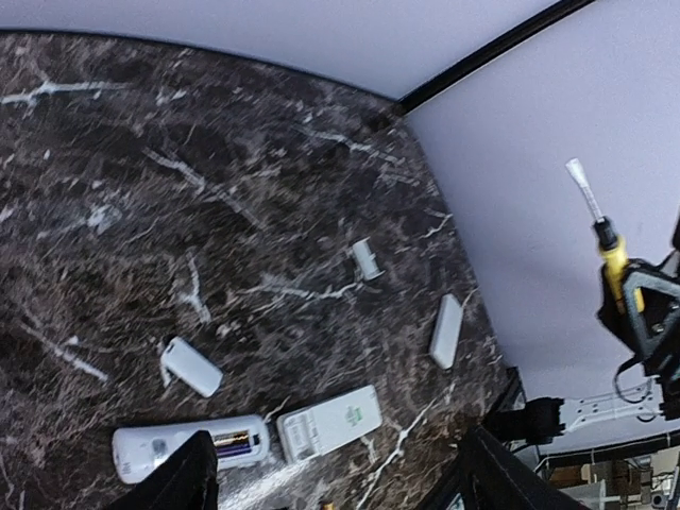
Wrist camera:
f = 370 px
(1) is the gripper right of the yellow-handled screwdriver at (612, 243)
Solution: no
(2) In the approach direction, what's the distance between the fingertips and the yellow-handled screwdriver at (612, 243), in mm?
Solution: 102 millimetres more.
